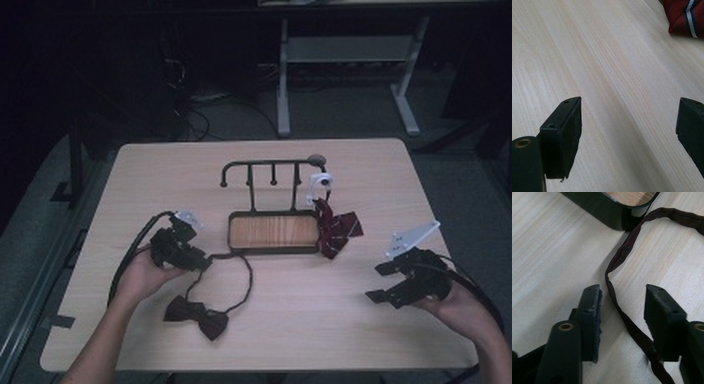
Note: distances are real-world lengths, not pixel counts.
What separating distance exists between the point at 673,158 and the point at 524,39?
196mm

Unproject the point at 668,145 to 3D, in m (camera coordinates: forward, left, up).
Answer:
(0.150, -0.053, -0.044)

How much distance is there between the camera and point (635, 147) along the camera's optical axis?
15.2 centimetres

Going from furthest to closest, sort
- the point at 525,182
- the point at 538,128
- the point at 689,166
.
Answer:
the point at 538,128, the point at 689,166, the point at 525,182

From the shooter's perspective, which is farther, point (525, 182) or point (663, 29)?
point (663, 29)

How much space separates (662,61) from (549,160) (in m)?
0.142

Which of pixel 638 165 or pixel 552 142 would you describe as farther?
pixel 638 165

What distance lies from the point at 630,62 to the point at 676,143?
0.088 meters

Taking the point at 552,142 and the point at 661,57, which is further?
the point at 661,57

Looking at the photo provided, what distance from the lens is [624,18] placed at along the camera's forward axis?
18.9cm

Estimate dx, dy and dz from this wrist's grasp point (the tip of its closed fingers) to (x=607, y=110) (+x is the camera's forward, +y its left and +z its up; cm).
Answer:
(5.2, 1.2, -0.7)

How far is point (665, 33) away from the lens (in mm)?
179

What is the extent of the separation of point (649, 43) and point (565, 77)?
0.093 metres

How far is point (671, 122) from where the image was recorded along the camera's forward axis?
15.5 centimetres

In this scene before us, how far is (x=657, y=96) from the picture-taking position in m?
0.163

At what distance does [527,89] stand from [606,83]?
0.267 feet

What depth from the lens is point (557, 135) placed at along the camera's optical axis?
6.7cm

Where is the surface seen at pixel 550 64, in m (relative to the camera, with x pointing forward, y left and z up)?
(0.184, 0.060, 0.033)

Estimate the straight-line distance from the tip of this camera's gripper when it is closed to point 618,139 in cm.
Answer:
5.5

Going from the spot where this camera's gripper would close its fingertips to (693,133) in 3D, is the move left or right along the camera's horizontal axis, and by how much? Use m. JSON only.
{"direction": "right", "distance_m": 0.030}

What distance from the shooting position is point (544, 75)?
0.181 m

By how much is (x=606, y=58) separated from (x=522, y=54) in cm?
9.1

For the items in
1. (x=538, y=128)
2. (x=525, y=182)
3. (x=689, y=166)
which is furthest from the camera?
(x=538, y=128)

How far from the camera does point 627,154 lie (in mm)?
152

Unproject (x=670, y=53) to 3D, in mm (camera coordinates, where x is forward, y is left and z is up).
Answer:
(173, -62, 42)

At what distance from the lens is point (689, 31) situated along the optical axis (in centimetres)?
16.3

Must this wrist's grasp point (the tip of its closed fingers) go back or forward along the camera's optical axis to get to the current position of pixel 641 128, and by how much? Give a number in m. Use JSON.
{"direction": "forward", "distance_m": 0.044}
